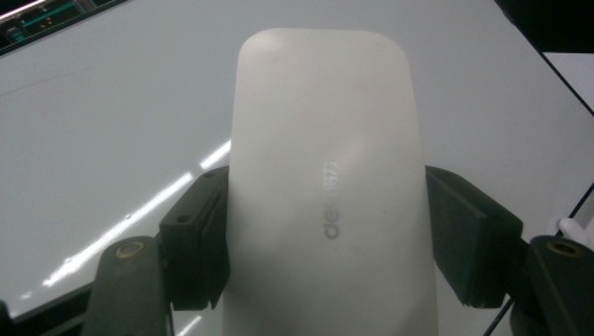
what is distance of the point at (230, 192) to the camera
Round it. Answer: Roughly 9 cm.
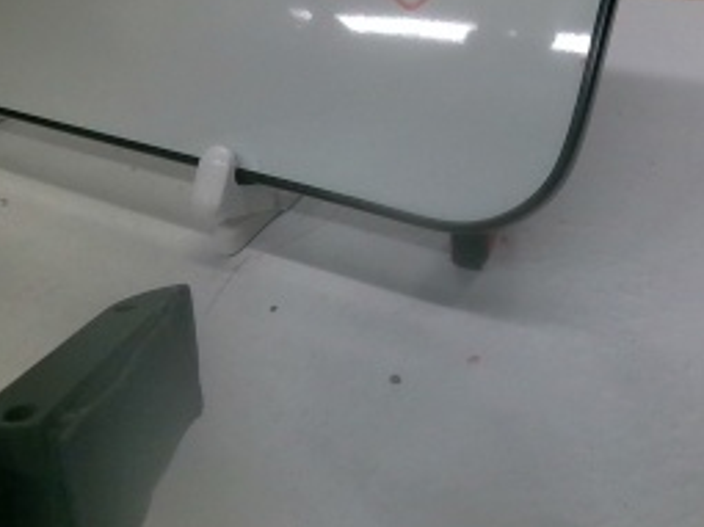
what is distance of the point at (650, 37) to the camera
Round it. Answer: Roughly 28 cm.
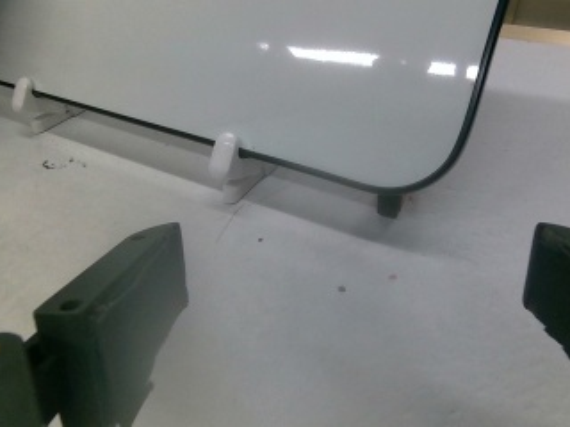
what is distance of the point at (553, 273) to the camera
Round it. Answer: Roughly 8 cm.
